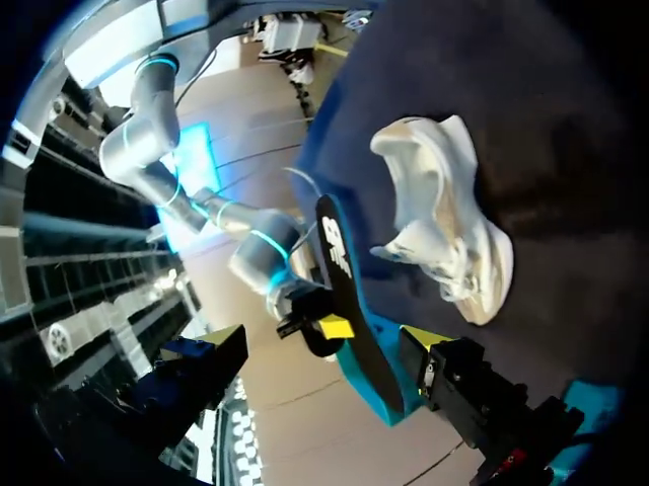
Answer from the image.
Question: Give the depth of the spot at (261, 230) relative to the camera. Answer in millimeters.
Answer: The spot at (261, 230) has a depth from the camera of 442 mm.

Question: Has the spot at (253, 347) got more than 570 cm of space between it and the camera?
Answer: No

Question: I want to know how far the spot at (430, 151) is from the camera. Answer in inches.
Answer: From the viewpoint of this photo, the spot at (430, 151) is 7.2 in away.

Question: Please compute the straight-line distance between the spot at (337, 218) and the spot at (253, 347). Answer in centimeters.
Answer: The spot at (253, 347) lies at a distance from the spot at (337, 218) of about 275.1 cm.

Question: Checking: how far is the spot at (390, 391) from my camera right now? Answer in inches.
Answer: The spot at (390, 391) sits 7.2 in from the camera.

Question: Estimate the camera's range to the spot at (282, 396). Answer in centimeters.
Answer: From where the picture was taken, the spot at (282, 396) is about 203.1 cm away.

